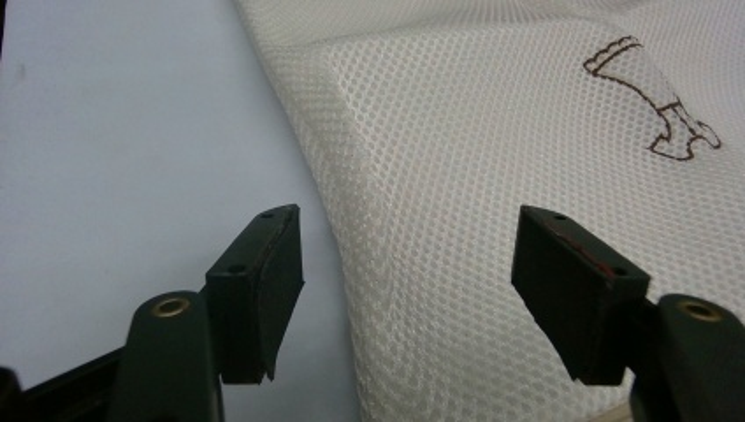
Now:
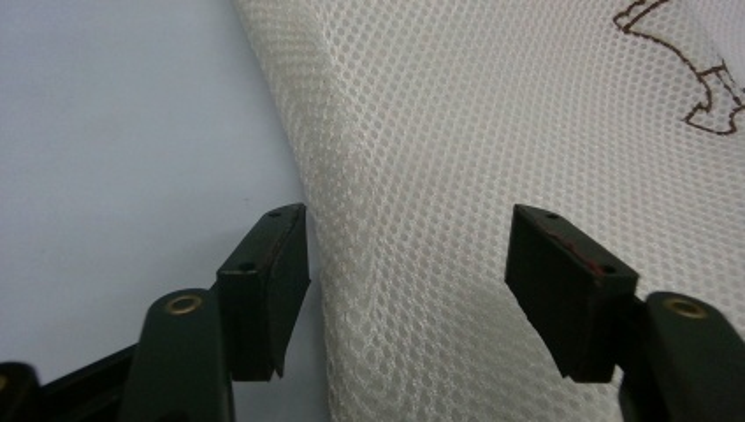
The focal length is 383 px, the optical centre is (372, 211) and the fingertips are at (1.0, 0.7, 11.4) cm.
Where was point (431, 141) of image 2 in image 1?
[433, 171]
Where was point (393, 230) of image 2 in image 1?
[405, 246]
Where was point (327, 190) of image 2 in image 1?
[349, 214]
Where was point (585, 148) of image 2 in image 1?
[566, 174]
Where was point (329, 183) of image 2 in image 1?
[351, 208]
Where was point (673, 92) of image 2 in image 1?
[638, 125]
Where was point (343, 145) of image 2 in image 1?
[362, 176]
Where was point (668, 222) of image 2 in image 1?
[639, 235]
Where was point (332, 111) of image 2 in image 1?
[352, 148]
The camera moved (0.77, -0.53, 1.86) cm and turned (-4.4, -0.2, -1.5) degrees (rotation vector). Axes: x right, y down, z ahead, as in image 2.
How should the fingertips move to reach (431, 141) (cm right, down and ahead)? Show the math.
Same point in image 1: (433, 171)
Lens distortion: small
With the camera's turn undone = (433, 171) rotated by (4.4, 0.2, 1.5) degrees = (436, 143)
Parallax in x = 436 − 431 = 5 px, too small to triangulate
Depth by eye ≈ 14.6 cm
Right of the camera = (x − centre x) × depth / focal length = (431 − 372) × 14.6 / 383 = 2.2 cm
Down from the camera = (y − centre y) × depth / focal length = (141 − 211) × 14.6 / 383 = -2.7 cm
Offset = (right, down, depth) − fingertips = (2.2, -2.7, 14.6) − (1.0, 0.7, 11.4) = (1.2, -3.4, 3.2) cm
If I closed now, would that point be between the fingertips? no
